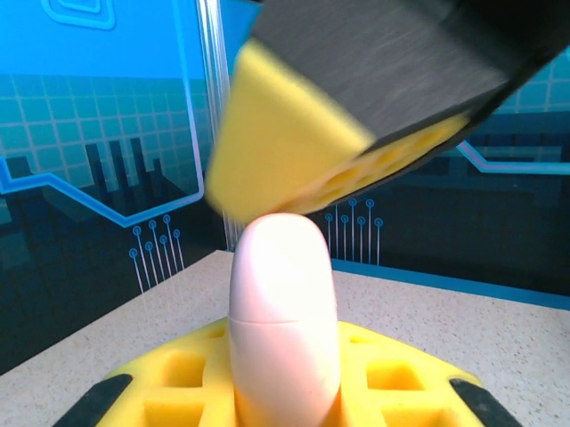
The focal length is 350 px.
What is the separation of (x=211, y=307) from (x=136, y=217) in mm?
224

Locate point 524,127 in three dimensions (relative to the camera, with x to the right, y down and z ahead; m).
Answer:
(0.376, -0.134, 0.539)

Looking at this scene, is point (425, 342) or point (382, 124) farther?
point (425, 342)

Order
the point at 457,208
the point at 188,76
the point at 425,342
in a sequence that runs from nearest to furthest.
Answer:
the point at 425,342 < the point at 457,208 < the point at 188,76

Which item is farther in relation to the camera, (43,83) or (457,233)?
(457,233)

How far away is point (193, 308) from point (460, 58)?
61.5 cm

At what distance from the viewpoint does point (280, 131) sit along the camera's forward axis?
7.1 cm

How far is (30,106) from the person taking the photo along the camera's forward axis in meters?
0.493

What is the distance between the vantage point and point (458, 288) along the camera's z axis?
62.1 cm

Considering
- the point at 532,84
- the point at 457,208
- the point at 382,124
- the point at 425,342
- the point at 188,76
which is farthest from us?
the point at 188,76

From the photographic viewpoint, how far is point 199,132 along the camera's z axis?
781 millimetres

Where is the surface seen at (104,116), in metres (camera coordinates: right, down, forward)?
(-0.308, -0.166, 0.588)

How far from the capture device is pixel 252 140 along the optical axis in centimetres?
7.5

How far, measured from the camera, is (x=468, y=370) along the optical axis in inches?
16.79

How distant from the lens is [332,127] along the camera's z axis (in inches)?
2.60

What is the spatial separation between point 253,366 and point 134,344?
54.8cm

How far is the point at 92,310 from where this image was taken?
592 mm

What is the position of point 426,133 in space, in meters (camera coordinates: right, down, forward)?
(0.030, -0.017, 0.074)

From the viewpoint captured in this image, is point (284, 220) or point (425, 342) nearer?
point (284, 220)

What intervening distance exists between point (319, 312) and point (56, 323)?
62.6 cm

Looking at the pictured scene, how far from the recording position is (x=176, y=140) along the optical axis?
0.726 metres

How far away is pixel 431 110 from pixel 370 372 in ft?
0.171

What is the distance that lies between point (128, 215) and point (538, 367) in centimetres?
66.7
